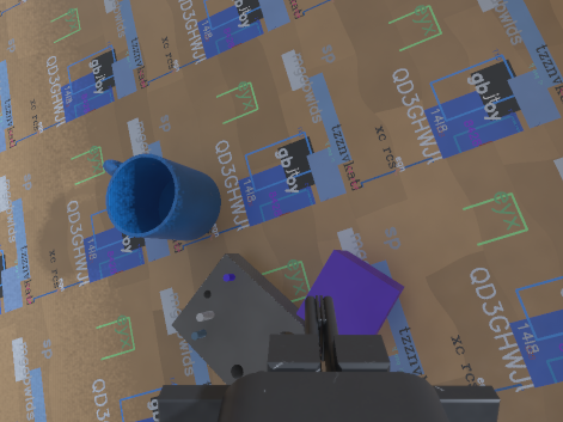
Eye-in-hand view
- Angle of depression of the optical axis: 70°
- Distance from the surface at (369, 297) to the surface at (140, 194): 23.9cm
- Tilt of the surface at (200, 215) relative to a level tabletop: 90°
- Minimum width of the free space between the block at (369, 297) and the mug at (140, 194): 12.6cm
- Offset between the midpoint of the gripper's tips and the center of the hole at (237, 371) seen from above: 14.2cm
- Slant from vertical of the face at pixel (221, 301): 90°
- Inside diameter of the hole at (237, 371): 1.2cm
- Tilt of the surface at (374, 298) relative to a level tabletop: 0°
